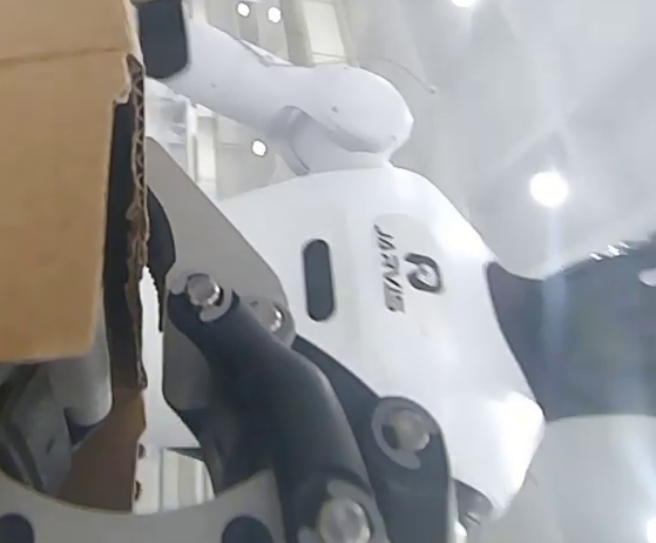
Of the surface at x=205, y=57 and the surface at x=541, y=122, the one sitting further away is the surface at x=541, y=122.
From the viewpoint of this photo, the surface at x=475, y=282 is 528 mm away.
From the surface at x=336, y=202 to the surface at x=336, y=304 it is 96 mm.
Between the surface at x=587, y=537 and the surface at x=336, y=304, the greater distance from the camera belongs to the surface at x=587, y=537.
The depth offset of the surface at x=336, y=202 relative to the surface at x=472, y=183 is -4606 mm.
